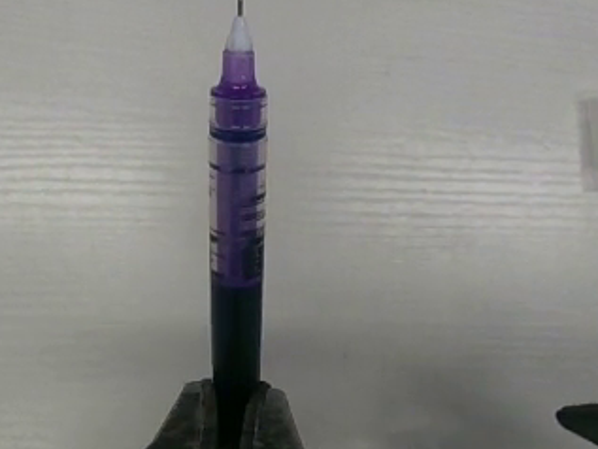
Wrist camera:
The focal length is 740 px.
What's farther from the viewpoint: the spot at pixel (219, 212) or the spot at pixel (304, 149)? Tell me briefly. The spot at pixel (304, 149) is further away.
What's farther from the viewpoint: the spot at pixel (57, 219) or the spot at pixel (234, 131)? Tell me briefly. The spot at pixel (57, 219) is further away.
Is the spot at pixel (414, 359) less than 0.75 metres from the camera? Yes.
